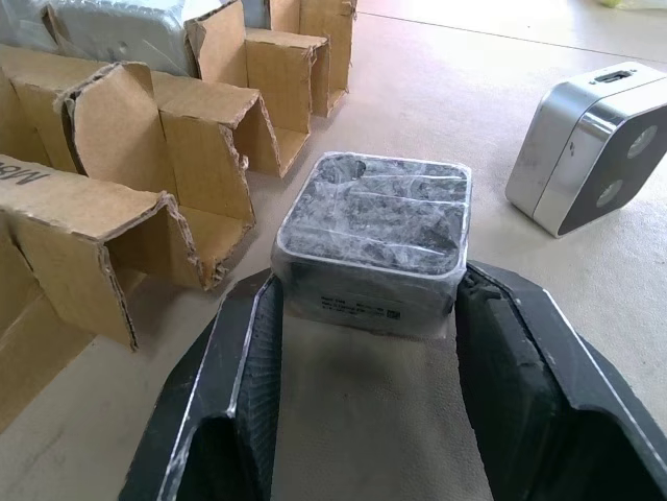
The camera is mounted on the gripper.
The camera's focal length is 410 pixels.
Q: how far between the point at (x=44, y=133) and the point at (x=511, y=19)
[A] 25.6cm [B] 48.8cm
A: A
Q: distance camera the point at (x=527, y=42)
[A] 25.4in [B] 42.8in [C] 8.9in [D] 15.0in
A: C
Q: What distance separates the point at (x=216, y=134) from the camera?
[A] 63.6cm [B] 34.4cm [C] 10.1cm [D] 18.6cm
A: C
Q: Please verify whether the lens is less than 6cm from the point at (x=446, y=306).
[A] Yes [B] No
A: B
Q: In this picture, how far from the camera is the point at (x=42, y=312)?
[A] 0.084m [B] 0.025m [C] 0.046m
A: A
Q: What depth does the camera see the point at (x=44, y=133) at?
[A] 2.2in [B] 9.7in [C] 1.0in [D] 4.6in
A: D
